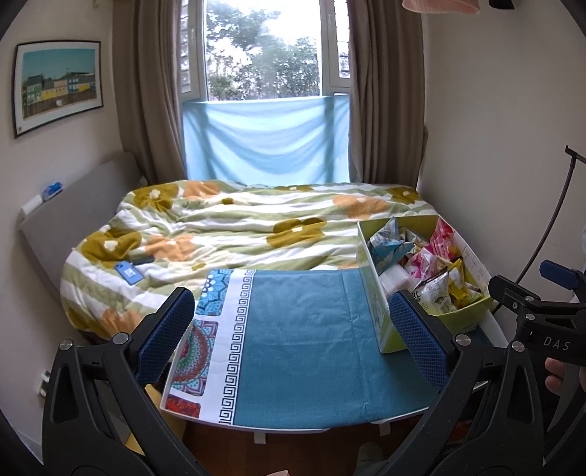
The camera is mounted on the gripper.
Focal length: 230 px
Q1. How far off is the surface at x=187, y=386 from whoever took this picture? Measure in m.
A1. 0.33 meters

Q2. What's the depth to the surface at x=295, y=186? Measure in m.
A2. 1.47 meters

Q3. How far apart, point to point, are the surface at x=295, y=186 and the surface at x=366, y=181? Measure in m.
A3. 0.52 meters

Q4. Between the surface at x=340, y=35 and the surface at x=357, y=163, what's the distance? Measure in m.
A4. 0.96 meters

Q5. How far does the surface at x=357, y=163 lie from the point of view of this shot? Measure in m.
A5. 1.47 meters

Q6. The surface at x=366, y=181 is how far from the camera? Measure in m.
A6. 1.55 meters

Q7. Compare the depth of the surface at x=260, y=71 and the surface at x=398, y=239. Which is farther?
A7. the surface at x=260, y=71

